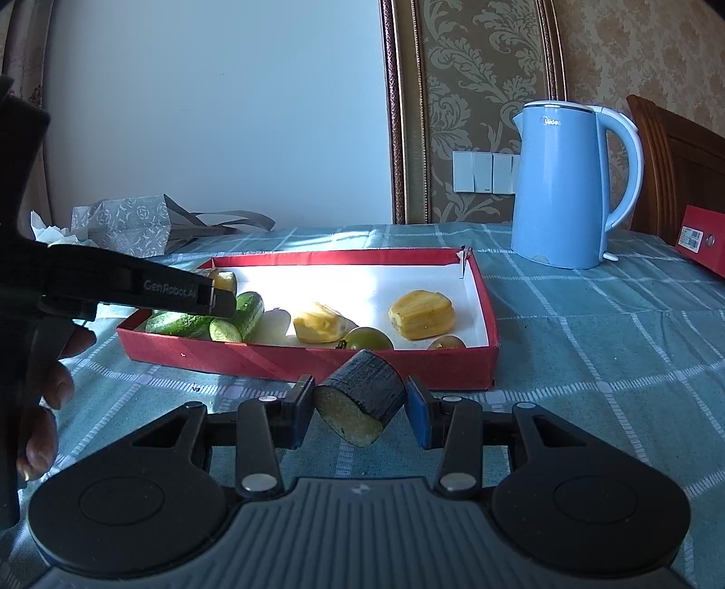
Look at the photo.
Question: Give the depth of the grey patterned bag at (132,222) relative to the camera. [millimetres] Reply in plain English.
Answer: Estimated at 545 mm.

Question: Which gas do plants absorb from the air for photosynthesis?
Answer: Carbon dioxide

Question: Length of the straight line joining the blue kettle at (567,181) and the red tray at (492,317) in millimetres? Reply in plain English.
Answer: Close to 291 mm.

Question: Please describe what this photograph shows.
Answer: The photograph shows a gripper holding a dark-skinned cut chunk above a table covered with a blue cloth, with a red-rimmed tray of produce, a blue kettle and another hand-held gripper also in view.

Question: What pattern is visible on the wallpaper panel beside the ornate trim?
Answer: The wallpaper panel bears a pale floral and leaf pattern.

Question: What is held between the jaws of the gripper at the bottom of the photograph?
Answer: The gripper is holding a cut, cylindrical chunk with dark skin and a pale cut face.

